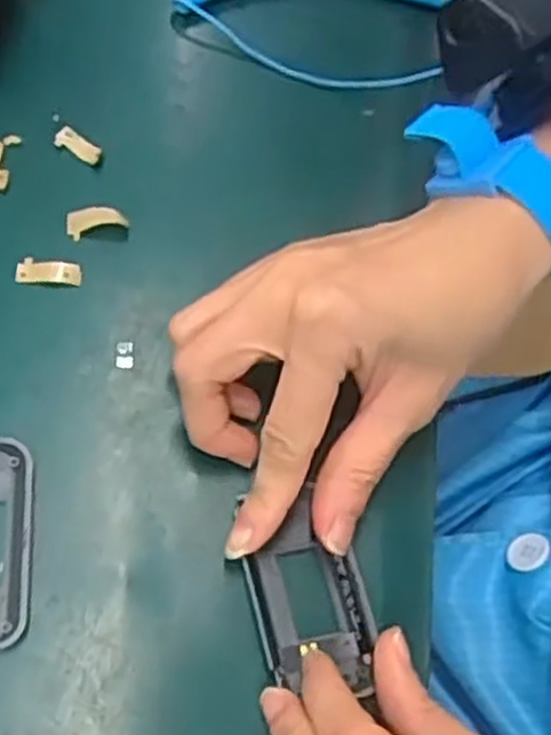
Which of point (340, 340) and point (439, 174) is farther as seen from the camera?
point (439, 174)

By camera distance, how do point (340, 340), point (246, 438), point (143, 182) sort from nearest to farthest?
point (340, 340)
point (246, 438)
point (143, 182)

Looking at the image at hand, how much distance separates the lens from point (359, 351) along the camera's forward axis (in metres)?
0.275

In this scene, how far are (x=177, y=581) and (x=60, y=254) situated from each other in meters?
0.142

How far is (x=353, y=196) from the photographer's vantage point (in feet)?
1.245

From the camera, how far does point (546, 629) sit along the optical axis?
391 mm

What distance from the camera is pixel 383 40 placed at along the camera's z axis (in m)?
0.418

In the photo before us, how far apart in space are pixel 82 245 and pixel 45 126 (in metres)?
0.061

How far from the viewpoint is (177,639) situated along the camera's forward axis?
11.26 inches

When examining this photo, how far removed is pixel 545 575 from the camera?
1.320ft

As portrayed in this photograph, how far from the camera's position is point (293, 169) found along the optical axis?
14.99 inches

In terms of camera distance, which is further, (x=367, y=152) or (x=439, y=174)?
(x=367, y=152)

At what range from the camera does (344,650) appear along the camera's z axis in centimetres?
29.1

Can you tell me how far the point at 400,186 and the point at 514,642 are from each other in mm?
212

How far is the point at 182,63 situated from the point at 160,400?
6.68 inches

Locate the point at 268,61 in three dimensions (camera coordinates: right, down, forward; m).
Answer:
(-0.005, -0.135, 0.401)

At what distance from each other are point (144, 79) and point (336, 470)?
20.8cm

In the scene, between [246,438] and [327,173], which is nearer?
[246,438]

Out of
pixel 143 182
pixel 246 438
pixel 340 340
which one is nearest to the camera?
pixel 340 340

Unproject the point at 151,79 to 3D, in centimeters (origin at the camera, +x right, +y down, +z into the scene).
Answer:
(-5.7, -12.8, 39.4)

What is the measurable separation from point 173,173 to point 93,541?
0.163m

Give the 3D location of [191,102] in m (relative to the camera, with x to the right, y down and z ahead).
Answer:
(-0.039, -0.116, 0.392)

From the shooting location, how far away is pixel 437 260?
11.52 inches
